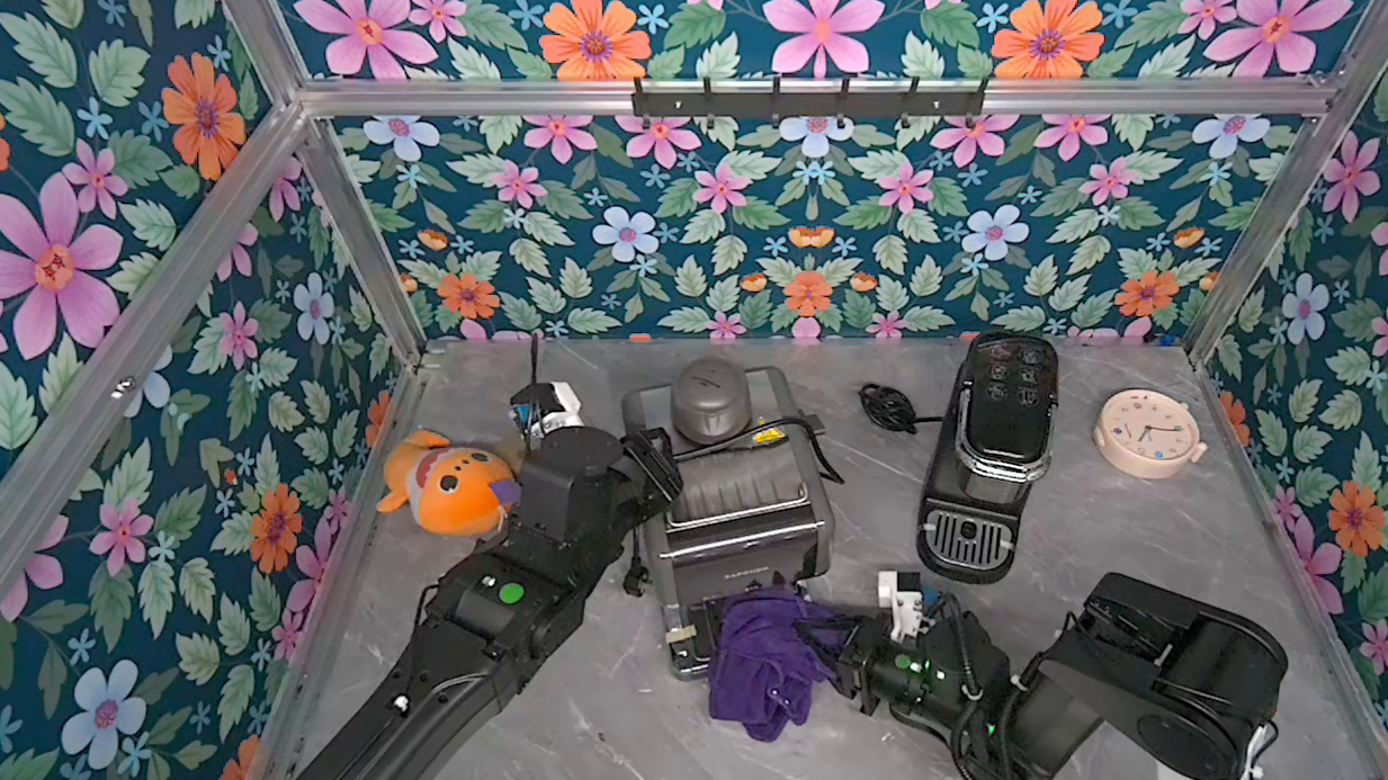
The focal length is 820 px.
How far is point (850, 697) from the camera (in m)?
0.832
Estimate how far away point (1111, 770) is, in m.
0.848
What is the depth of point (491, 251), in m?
1.141
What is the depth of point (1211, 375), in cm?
125.1
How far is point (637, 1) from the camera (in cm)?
88.0
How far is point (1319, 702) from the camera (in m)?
0.901
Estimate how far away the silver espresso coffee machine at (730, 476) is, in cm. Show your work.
True size ≈ 21.0 cm
Edge pixels: (718, 360), (742, 591)
Size in the image = √((742 - 718)² + (591 - 360)²) = 232 px
Depth = focal length × true size / size in the image = 820 × 21.0 / 232 = 74.2 cm
